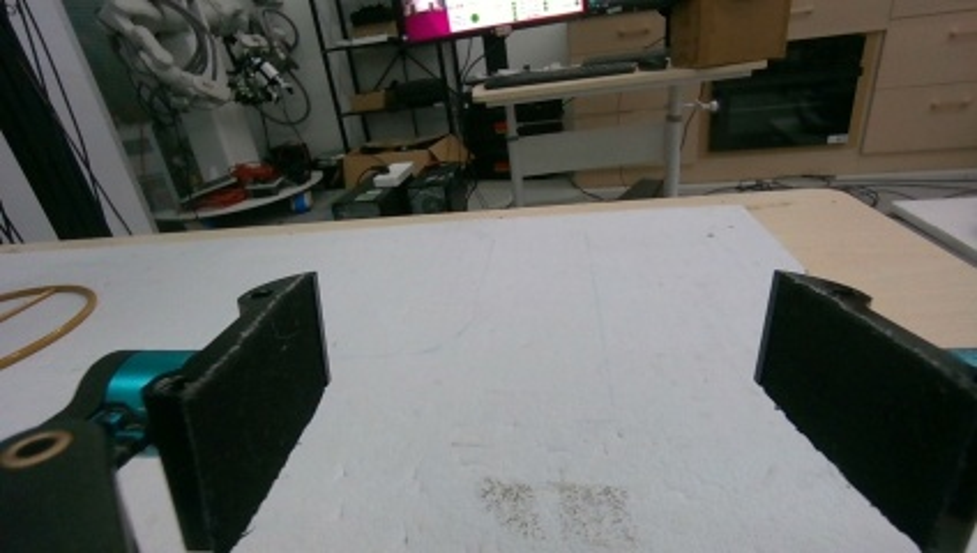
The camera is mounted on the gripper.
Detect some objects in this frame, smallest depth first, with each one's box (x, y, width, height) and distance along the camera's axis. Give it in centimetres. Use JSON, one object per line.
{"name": "white standing desk", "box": [0, 191, 977, 362], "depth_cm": 22.8}
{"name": "black curtain", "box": [0, 9, 111, 231], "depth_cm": 119.9}
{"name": "black keyboard", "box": [484, 62, 154, 28], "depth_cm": 145.1}
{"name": "black keyboard", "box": [581, 48, 87, 23], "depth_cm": 145.4}
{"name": "white standing desk", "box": [472, 62, 293, 145], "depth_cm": 183.4}
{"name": "wooden drawer cabinet", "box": [878, 12, 99, 76], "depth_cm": 202.6}
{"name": "wooden drawer cabinet", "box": [862, 83, 115, 71], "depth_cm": 211.5}
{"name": "wooden drawer cabinet", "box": [567, 12, 97, 50], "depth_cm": 224.0}
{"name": "black oven", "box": [707, 35, 157, 117], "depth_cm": 225.4}
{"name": "brown cardboard box", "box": [343, 134, 127, 55], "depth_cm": 252.8}
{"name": "brown cardboard box", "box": [350, 21, 49, 18], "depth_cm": 291.5}
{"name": "brown cardboard box", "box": [350, 90, 42, 23], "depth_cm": 292.6}
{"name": "black metal shelf", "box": [309, 0, 152, 152], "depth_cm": 312.1}

